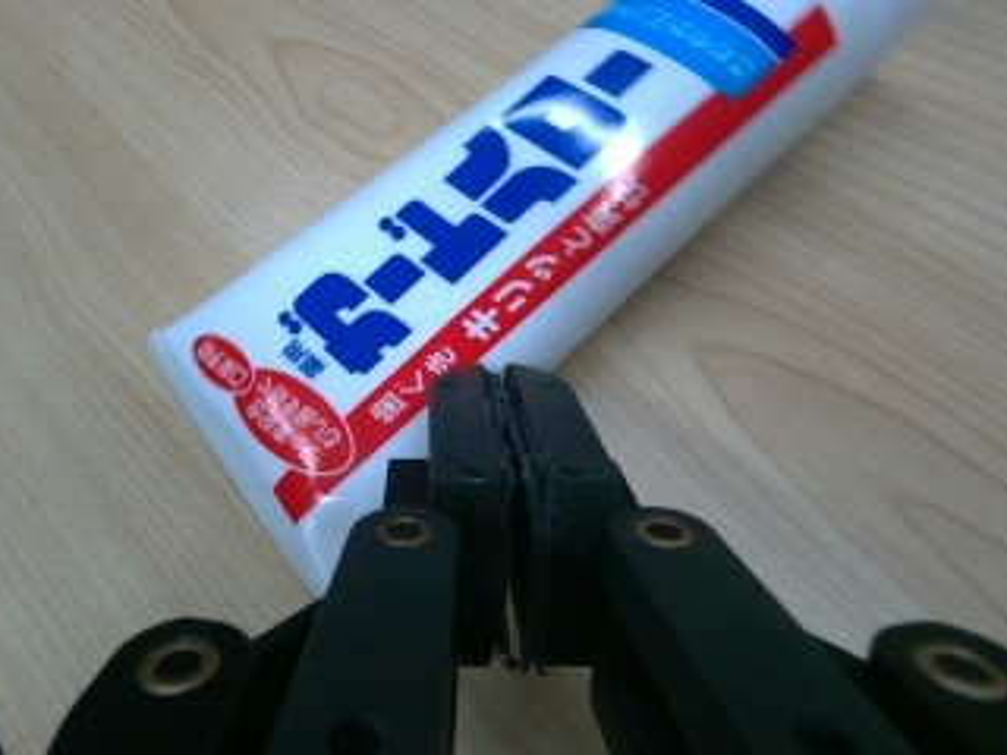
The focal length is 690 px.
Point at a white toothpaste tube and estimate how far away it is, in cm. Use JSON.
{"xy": [473, 262], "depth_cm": 11.2}
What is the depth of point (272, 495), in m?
0.098
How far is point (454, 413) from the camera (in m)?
0.083
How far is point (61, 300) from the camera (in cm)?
14.8
